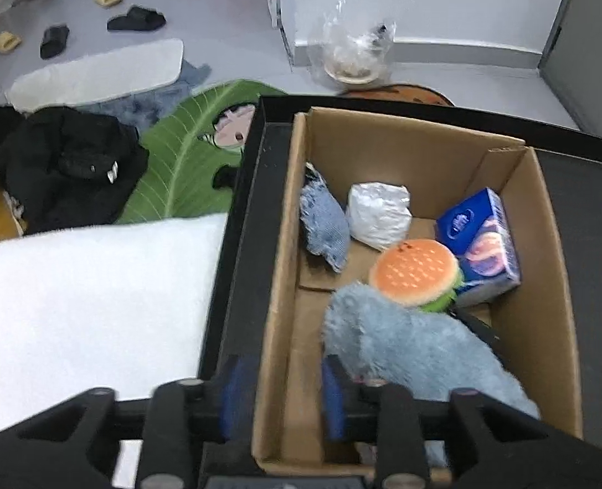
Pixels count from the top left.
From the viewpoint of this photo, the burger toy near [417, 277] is 24 centimeters away.
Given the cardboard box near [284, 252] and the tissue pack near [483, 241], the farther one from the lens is the tissue pack.
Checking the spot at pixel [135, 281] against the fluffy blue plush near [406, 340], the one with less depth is the fluffy blue plush near [406, 340].
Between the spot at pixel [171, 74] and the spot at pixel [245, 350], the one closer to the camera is the spot at pixel [245, 350].
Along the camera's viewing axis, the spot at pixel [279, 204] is 33 centimeters out.
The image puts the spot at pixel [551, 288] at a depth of 20 centimeters.
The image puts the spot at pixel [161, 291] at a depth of 29 centimeters.
